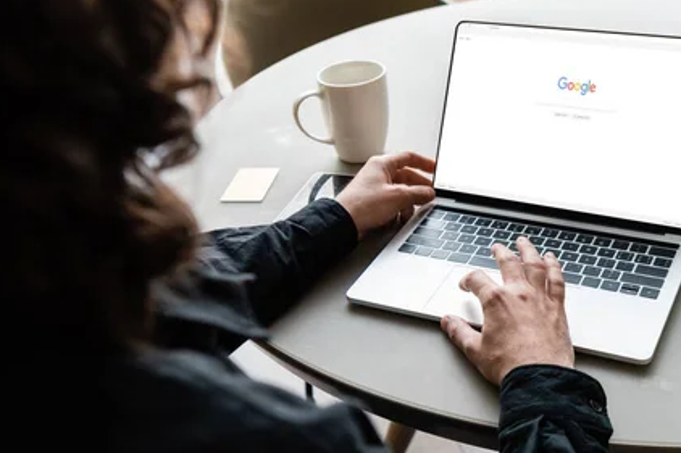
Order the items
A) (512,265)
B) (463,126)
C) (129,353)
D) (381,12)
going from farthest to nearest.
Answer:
(381,12), (463,126), (512,265), (129,353)

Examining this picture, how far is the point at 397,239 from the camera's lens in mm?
998

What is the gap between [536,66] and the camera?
3.31ft

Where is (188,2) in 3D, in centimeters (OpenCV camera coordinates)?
(-10, -14, 55)

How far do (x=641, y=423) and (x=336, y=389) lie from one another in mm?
286

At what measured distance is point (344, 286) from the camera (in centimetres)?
95

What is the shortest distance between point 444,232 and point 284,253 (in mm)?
191

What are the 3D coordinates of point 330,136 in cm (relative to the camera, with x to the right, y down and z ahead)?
(-1, -13, 120)

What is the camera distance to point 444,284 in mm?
915

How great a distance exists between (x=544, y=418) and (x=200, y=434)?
0.37m

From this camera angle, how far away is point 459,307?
878mm

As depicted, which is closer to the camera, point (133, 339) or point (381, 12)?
point (133, 339)

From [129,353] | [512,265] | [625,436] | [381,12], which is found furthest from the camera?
[381,12]

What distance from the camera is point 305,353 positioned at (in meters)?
0.87

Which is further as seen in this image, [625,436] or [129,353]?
[625,436]

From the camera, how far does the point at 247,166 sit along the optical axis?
1196 mm

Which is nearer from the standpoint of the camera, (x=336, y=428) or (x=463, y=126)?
(x=336, y=428)

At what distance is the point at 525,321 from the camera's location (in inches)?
31.8

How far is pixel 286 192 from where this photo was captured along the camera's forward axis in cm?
113

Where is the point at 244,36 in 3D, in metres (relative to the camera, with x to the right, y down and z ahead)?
(-0.20, -0.40, 1.82)

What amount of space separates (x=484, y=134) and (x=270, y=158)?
12.9 inches

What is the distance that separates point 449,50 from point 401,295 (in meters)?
0.66

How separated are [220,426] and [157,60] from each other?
0.21 meters
